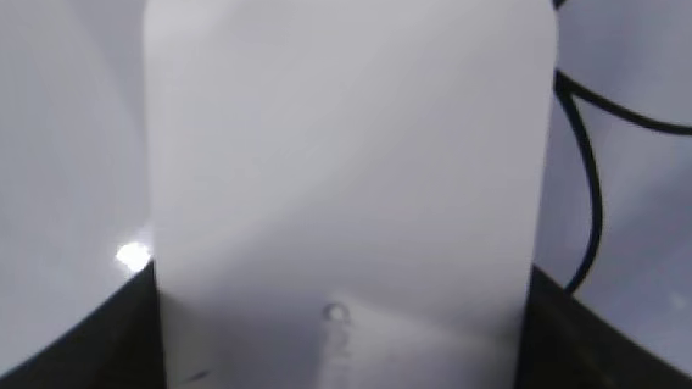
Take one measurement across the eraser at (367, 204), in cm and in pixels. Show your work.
Actual span ≈ 6.0 cm
Edges: (151, 204), (539, 204)
Span in the image = 539 - 151 = 388 px
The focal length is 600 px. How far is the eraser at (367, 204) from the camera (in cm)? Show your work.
Distance from the camera = focal length * actual span / span in the image = 600 * 6.0 / 388 = 9.3 cm
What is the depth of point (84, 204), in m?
0.149
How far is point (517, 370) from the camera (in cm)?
10.1
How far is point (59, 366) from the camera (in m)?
0.077
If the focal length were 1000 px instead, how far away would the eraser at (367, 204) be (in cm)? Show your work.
Distance from the camera = focal length * actual span / span in the image = 1000 * 6.0 / 388 = 15.5 cm
